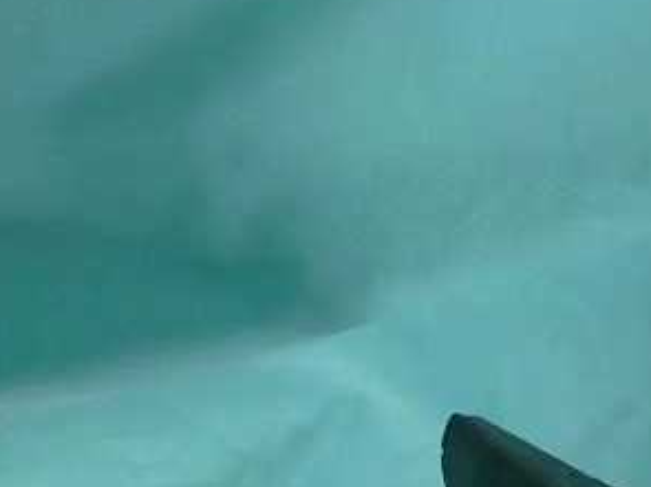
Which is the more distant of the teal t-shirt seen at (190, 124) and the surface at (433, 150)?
That would be the surface at (433, 150).
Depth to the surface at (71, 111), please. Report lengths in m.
Estimated at 0.146 m.
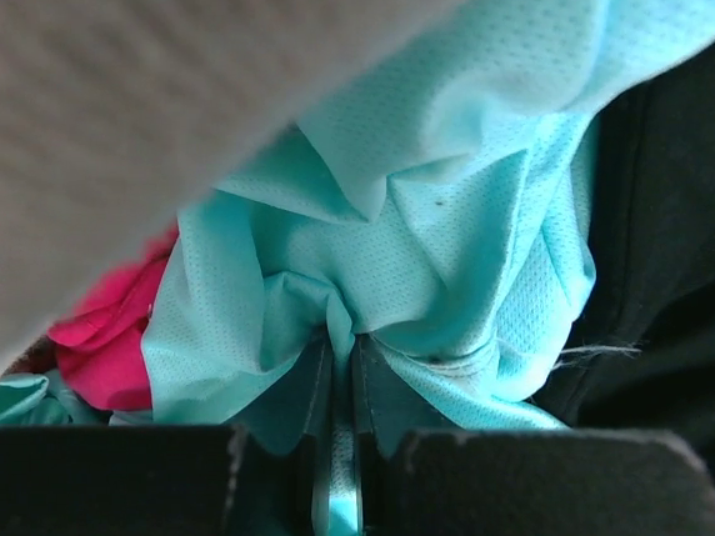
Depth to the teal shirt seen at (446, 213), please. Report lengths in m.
Estimated at 0.109 m.
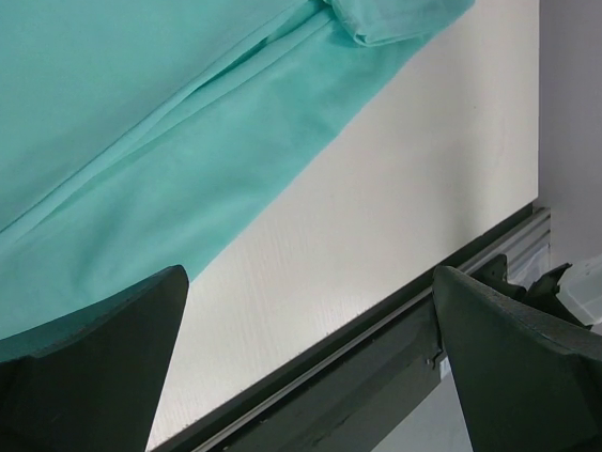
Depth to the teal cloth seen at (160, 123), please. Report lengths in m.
Estimated at 0.276 m.
